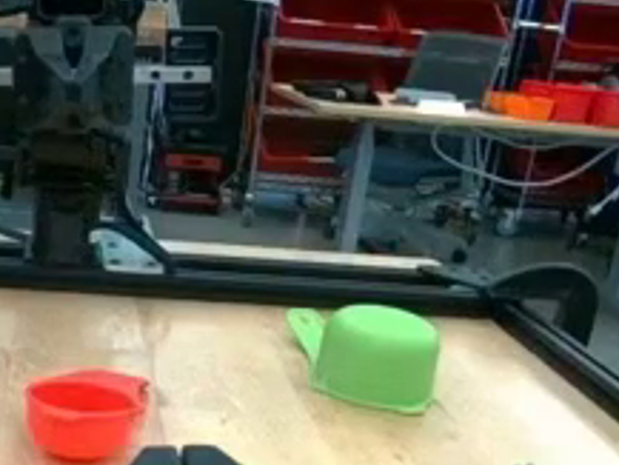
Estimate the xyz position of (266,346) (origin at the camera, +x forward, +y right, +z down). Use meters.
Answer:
(0.674, -0.032, 0.083)

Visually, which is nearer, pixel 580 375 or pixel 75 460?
pixel 75 460

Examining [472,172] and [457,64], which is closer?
[457,64]

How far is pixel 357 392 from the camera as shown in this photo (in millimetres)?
594

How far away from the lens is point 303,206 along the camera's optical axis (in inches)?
176.65

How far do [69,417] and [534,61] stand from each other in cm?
455.1

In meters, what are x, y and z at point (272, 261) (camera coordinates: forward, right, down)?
(0.849, -0.036, 0.026)

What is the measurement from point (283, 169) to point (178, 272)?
12.210 ft

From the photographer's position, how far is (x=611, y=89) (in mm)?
3597

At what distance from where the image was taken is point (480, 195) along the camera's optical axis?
4573mm

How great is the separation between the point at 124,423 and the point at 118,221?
342mm

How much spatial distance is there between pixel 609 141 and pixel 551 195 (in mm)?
1031

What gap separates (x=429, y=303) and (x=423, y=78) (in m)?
3.191

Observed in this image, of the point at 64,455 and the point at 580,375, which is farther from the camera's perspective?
the point at 580,375

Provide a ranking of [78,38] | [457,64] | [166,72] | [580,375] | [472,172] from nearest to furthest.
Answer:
1. [78,38]
2. [166,72]
3. [580,375]
4. [457,64]
5. [472,172]

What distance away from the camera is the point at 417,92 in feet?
12.594

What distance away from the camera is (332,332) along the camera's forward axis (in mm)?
615

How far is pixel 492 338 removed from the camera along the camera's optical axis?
764 millimetres

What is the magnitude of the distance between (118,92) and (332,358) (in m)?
0.215

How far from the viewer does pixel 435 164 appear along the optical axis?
14.893 ft

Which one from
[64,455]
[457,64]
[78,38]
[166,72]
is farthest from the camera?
[457,64]

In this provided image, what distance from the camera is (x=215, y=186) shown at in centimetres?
435.1

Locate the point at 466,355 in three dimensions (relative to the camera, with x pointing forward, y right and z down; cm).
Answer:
(71.9, 11.1, 9.2)
